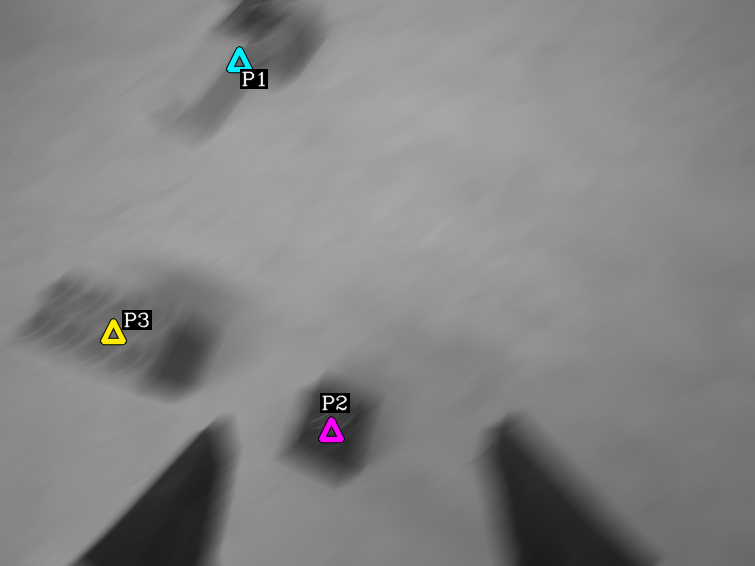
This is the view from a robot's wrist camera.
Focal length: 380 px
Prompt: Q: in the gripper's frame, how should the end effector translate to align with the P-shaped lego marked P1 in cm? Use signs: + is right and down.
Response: (-10, -7)

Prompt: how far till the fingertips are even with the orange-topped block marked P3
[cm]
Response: 7

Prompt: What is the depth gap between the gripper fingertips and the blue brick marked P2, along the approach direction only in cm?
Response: 5

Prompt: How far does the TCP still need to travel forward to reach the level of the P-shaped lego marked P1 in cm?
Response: 27

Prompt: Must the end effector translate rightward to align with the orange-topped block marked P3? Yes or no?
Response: no

